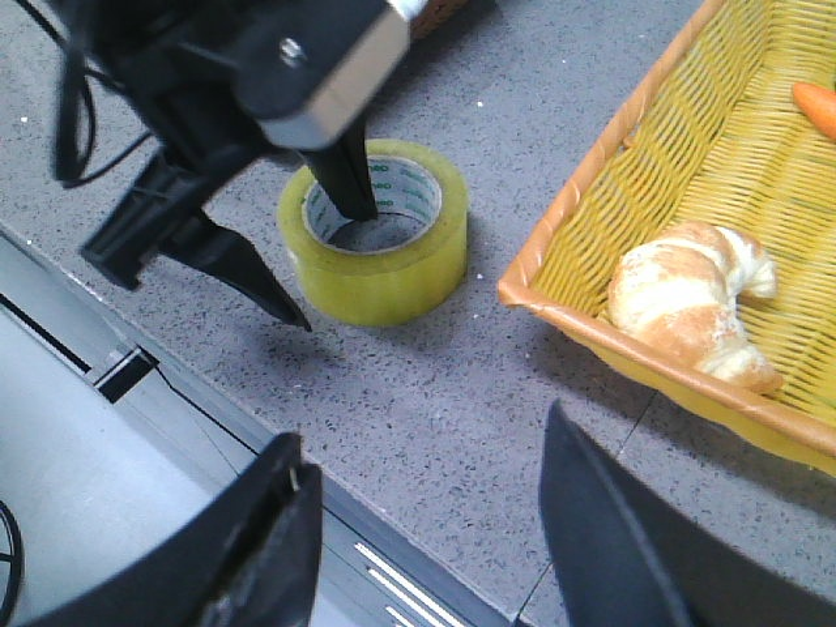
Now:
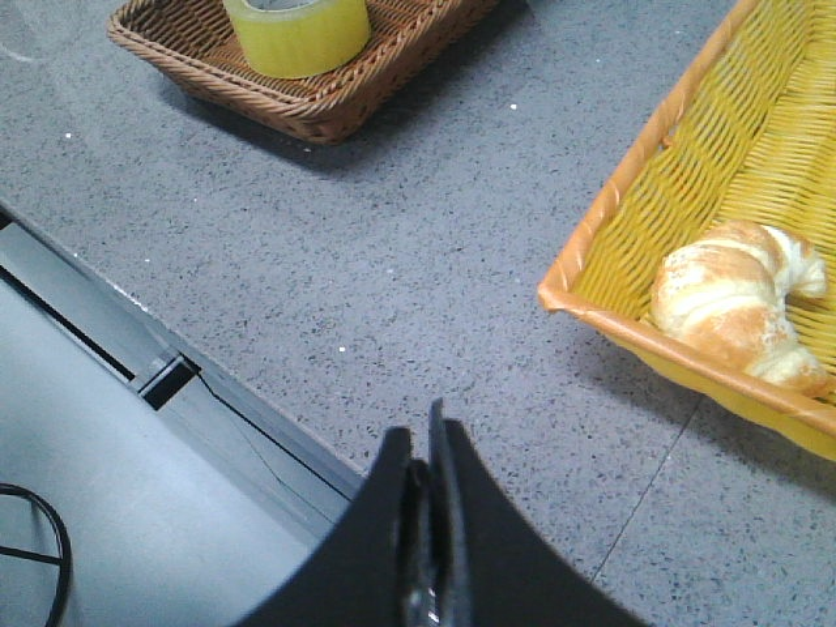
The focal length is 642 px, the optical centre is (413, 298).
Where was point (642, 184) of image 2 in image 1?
[601, 184]
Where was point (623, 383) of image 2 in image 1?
[580, 379]
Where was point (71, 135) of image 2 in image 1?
[27, 119]
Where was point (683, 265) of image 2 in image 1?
[639, 264]
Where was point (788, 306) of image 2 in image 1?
[739, 305]
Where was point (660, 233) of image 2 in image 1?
[618, 232]
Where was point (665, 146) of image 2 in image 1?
[625, 147]
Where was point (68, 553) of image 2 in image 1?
[20, 550]
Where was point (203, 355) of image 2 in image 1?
[160, 347]
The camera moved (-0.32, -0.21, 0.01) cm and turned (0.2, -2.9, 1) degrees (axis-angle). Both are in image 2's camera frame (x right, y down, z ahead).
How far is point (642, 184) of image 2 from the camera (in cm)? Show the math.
Same point in image 1: (601, 184)
Lens distortion: small
Corrected for the turn = (601, 184) rotated by (-0.2, 2.9, -1) degrees = (635, 181)
Parallax in x = 635 − 642 = -7 px, too small to triangulate
Depth ≈ 34.6 cm
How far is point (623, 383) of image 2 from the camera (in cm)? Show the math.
Same point in image 1: (580, 379)
Lens distortion: small
Corrected for the turn = (580, 379) rotated by (-0.2, 2.9, -1) degrees = (617, 379)
Parallax in x = 617 − 623 = -6 px, too small to triangulate
Depth ≈ 34.0 cm
